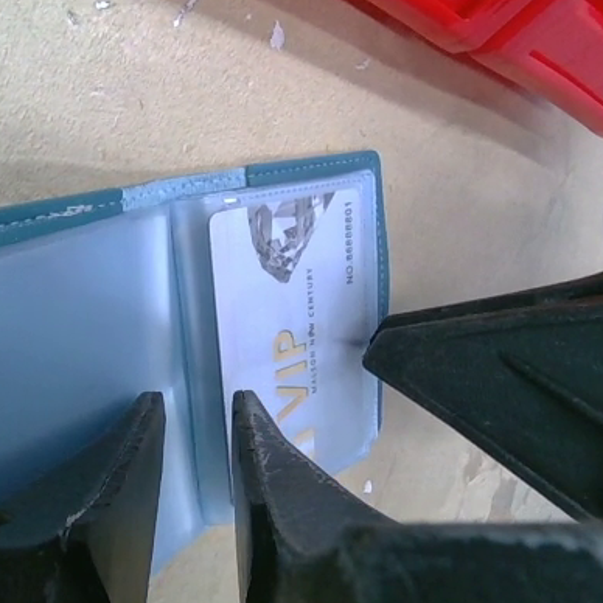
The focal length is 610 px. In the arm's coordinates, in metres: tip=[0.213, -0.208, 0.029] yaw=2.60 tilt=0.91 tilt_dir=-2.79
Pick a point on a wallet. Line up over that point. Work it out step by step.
Wallet: at (16, 324)
Going straight down, the gripper lands at: (176, 397)
Error right in the picture ≈ -0.043 m
Error up in the picture ≈ 0.025 m
Picture right, in the arm's axes = (cos(yaw), sin(yaw)) = (cos(2.60), sin(2.60)) = (-0.857, 0.516)
Picture up, in the arm's axes = (-sin(yaw), cos(yaw)) = (-0.516, -0.857)
Move = error right × picture right + error up × picture up = -0.043 × (-0.857, 0.516) + 0.025 × (-0.516, -0.857) = (0.024, -0.044) m
New position = tip + move = (0.213, -0.208) + (0.024, -0.044) = (0.237, -0.252) m
Length of the move = √(0.024² + (-0.044)²) = 0.050 m
Lined up to begin with (within 0.02 m)? 0.050 ≥ 0.02, so no
